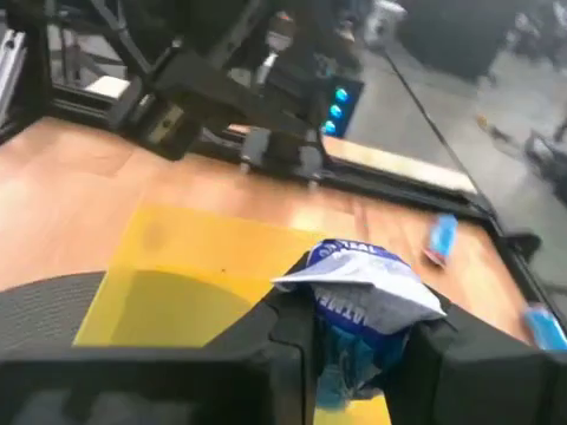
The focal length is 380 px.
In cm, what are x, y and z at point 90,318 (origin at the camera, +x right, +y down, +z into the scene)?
(-13.1, 7.2, 26.6)

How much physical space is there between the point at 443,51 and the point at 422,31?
1.278 feet

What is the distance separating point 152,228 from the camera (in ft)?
1.245

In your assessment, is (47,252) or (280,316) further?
(47,252)

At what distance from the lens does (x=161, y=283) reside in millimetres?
382

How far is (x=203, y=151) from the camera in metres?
0.585

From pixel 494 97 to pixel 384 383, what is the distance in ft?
17.415

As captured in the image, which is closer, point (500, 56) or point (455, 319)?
point (455, 319)

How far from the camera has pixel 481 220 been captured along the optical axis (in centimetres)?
62.2

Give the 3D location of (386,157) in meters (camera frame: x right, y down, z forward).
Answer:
(0.205, -0.109, 0.739)

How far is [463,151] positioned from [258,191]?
3249 mm

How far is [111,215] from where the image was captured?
0.441m

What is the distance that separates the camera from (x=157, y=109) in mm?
231

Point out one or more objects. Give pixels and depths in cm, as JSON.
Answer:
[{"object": "blue-and-white granola bar", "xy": [357, 289], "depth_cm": 7.8}]

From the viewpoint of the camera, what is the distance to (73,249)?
0.391 metres

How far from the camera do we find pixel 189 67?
0.207 m

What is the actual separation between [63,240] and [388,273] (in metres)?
0.397

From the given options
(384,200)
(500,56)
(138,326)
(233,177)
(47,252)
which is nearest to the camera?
(138,326)
